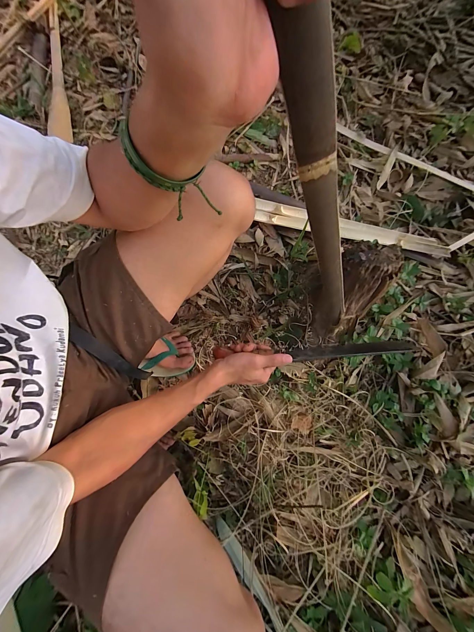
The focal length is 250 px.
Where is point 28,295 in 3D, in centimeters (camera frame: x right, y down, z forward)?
(-29.1, -2.9, 34.6)

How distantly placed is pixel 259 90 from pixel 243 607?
49.9cm

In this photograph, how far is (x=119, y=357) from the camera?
0.43 m

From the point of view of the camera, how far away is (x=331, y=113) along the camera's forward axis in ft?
0.49

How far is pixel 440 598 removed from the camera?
0.53 metres

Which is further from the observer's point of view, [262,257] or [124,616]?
[262,257]

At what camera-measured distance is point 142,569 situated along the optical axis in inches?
11.96

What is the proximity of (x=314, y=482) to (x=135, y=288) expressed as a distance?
0.59 metres

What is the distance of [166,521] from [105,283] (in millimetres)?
345

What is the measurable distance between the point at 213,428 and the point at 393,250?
558 millimetres

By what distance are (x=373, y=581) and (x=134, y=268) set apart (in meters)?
0.76

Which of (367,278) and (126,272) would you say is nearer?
(126,272)

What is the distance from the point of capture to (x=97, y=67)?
984mm

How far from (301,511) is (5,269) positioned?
2.337ft

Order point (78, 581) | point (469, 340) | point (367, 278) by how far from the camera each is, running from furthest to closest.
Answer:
point (469, 340) → point (367, 278) → point (78, 581)

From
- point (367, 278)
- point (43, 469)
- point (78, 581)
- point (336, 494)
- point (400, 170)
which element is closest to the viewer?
point (43, 469)

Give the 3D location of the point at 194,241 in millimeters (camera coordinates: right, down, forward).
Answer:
(-58, -102, 340)

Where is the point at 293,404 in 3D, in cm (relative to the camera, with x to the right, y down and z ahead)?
(14.2, 22.3, 62.4)

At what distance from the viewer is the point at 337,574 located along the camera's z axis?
52.3cm

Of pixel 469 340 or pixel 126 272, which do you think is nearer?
pixel 126 272

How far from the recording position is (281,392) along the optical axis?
634mm

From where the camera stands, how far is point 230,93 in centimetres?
11.7

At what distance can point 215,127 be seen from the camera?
0.450ft
